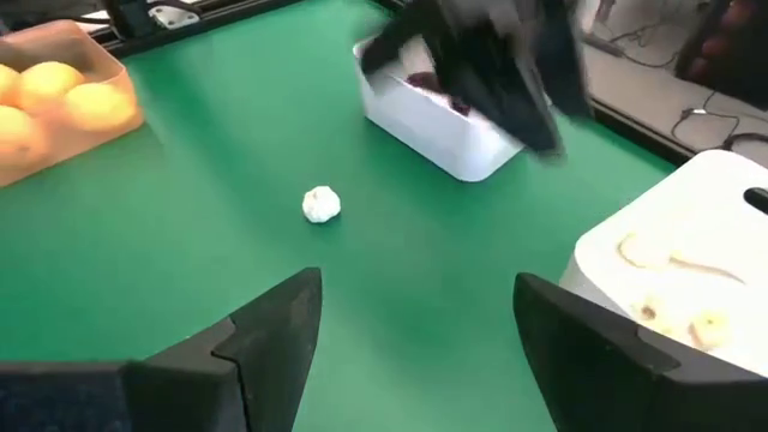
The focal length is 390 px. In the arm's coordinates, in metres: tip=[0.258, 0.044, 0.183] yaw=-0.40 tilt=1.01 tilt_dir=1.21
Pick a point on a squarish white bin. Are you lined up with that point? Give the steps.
Squarish white bin: pixel (443, 118)
Going straight down, the gripper lands at: (417, 418)
Error right in the picture ≈ 0.034 m
Error up in the picture ≈ 0.242 m
Picture right, in the arm's axes = (cos(yaw), sin(yaw)) = (cos(-0.40), sin(-0.40)) = (0.921, -0.389)
Picture up, in the arm's axes = (-sin(yaw), cos(yaw)) = (0.389, 0.921)
Move = error right × picture right + error up × picture up = 0.034 × (0.921, -0.389) + 0.242 × (0.389, 0.921) = (0.125, 0.210) m
Goal = tip + move = (0.258, 0.044) + (0.125, 0.210) = (0.383, 0.254) m
Distance to move = √(0.125² + 0.210²) = 0.244 m
Lined up (within 0.02 m)? 0.244 ≥ 0.02, so no
